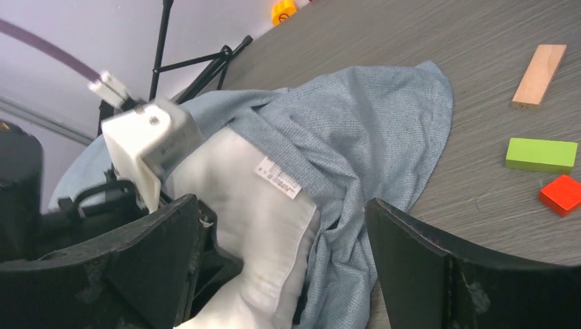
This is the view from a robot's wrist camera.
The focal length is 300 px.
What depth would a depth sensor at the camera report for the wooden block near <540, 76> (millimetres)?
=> 317 mm from the camera.
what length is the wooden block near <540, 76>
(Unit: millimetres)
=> It's about 78 mm long.
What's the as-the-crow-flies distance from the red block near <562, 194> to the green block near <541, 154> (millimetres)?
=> They're about 41 mm apart.
